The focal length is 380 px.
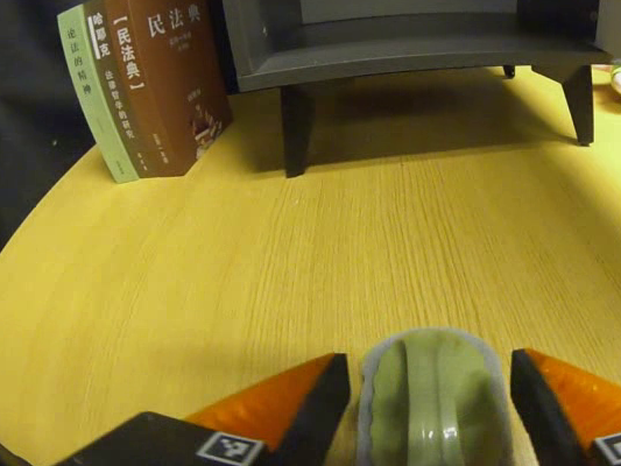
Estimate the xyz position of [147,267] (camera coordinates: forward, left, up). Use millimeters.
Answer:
(344, 164, -42)

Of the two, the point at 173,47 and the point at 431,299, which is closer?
the point at 431,299

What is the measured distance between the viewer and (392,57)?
0.887 ft

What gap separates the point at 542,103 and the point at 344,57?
318 mm

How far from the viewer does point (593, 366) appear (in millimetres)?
166

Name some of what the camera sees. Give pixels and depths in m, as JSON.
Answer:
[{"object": "wooden table", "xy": [439, 227], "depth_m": 0.292}]

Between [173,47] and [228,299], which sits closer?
[228,299]

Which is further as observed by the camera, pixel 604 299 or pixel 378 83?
pixel 378 83

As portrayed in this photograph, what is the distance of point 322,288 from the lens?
0.914 feet

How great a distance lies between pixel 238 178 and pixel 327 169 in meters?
0.111

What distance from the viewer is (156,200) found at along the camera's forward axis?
1.424ft

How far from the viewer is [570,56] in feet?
0.760

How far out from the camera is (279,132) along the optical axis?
20.04 inches

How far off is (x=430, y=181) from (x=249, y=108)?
15.54 inches

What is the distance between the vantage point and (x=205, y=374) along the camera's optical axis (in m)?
0.243

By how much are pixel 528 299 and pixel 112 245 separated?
411 mm

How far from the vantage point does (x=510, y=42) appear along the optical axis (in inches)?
10.54

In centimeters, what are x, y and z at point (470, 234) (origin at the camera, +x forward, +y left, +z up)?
(27.7, -12.6, -0.3)
